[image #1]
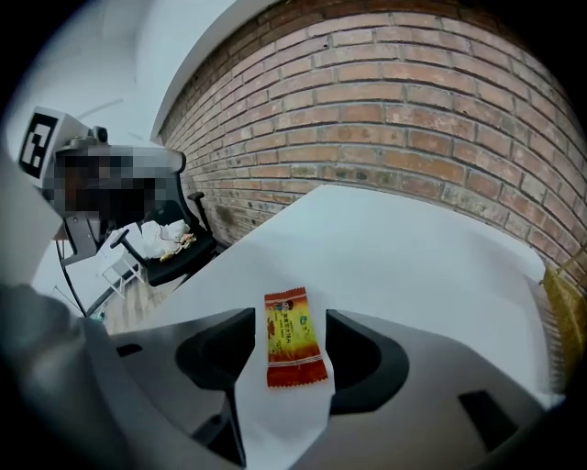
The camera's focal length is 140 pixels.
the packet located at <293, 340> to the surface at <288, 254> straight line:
10.8 centimeters
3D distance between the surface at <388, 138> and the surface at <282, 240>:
37.6 centimeters
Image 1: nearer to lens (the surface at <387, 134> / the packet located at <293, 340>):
The packet located at <293, 340>
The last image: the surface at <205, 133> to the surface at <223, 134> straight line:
20.6 centimeters
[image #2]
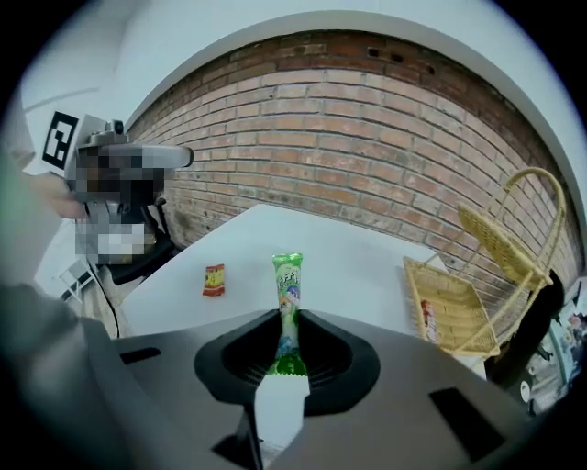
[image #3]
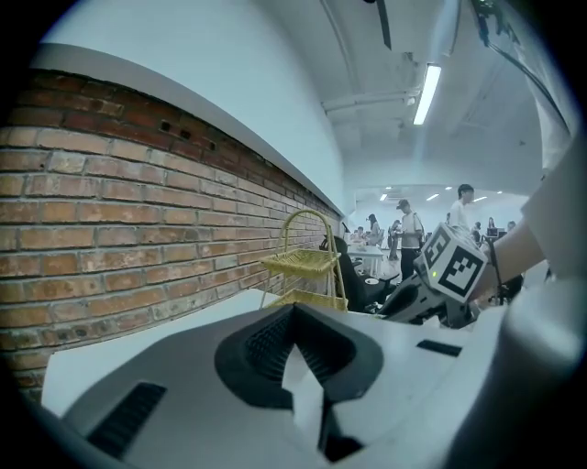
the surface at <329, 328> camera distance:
7.0 centimeters
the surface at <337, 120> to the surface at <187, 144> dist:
272.8 centimeters
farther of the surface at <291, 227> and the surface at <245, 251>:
The surface at <291, 227>
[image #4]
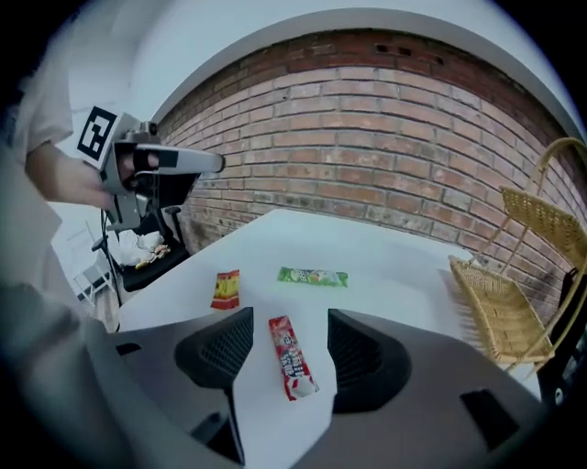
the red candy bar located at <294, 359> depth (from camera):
12.3 centimeters
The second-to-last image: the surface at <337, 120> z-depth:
204.0 centimeters
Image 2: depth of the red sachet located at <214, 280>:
25.5 centimeters
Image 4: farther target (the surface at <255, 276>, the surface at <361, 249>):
The surface at <361, 249>
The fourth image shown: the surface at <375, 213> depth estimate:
43.8 centimeters
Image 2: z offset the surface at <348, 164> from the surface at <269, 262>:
10.0 centimeters
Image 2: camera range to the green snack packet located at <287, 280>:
10.7 centimeters
